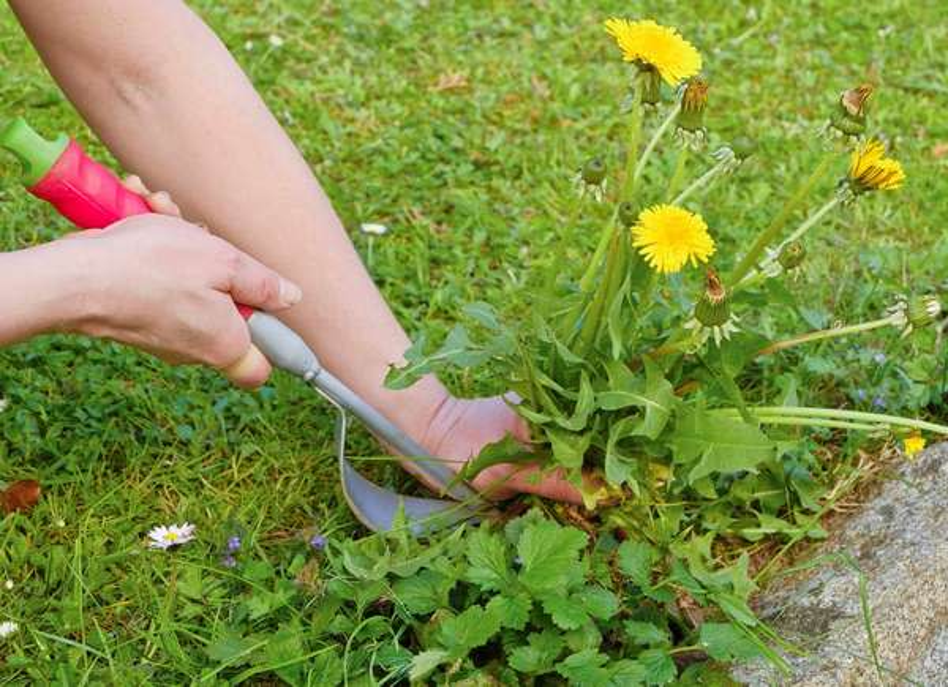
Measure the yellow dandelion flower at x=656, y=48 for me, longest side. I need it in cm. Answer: 4.8 cm
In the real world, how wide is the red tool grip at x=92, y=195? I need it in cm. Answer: 3.1 cm
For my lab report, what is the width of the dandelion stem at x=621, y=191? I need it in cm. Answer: 0.5 cm
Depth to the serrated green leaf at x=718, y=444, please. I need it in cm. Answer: 93.8 cm
